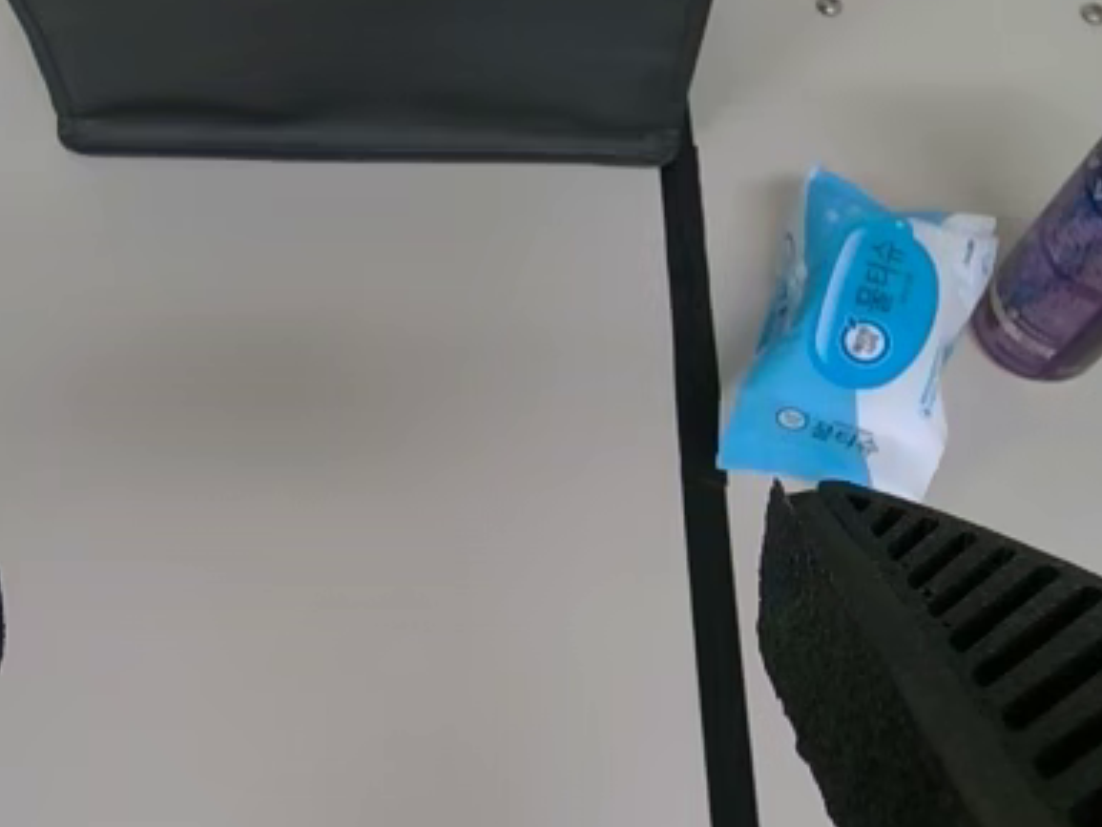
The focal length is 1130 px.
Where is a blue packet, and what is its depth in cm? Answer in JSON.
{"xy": [877, 290], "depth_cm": 44.5}
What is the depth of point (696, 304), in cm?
50.7
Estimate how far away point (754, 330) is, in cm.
50.2
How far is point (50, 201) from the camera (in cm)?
52.5
